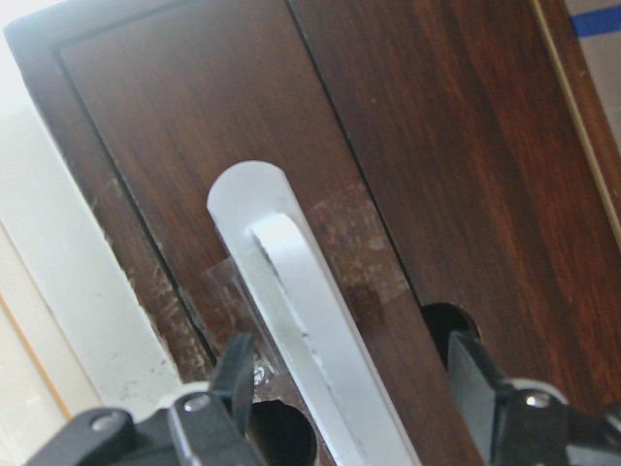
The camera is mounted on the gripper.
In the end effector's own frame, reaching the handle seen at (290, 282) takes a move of 19 mm to the left, 29 mm up and 21 mm back.
